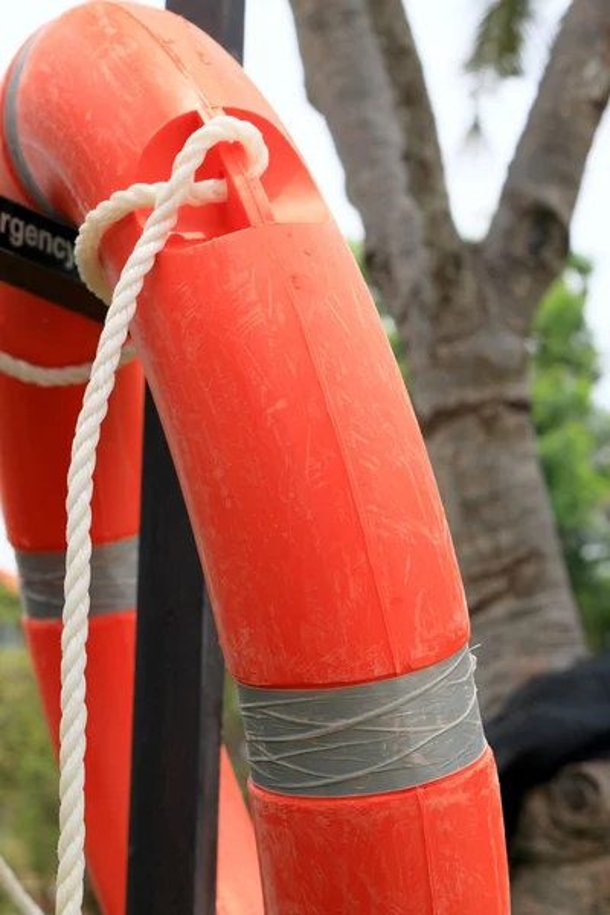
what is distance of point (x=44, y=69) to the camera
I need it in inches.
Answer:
37.6 inches
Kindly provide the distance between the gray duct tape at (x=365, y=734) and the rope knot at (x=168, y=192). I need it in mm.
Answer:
273 millimetres
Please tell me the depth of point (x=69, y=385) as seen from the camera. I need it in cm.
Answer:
111.2 centimetres
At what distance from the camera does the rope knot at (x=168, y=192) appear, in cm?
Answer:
83.8 centimetres
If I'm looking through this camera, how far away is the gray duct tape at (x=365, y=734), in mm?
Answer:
802 millimetres
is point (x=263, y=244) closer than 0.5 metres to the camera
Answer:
No
